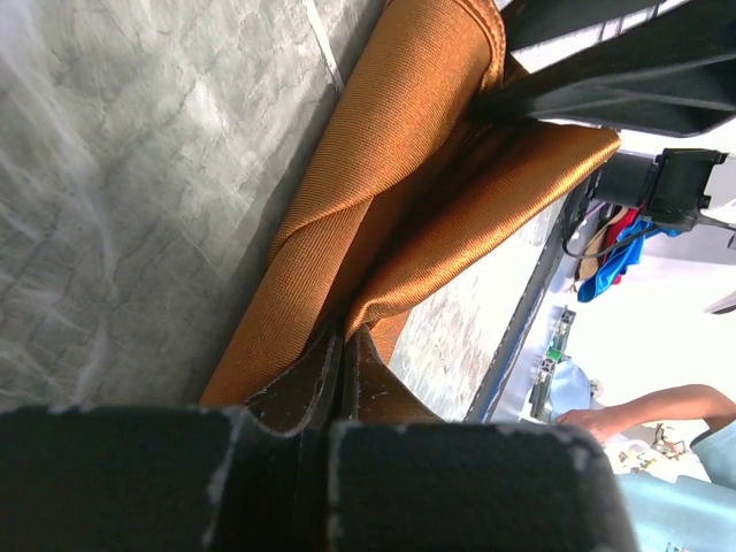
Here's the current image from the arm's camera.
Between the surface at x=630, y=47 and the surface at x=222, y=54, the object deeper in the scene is the surface at x=630, y=47.
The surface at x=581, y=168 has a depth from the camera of 13.0 centimeters.
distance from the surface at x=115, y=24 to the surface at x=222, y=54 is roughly 2.1 centimeters
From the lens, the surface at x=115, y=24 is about 7.0 centimeters away.
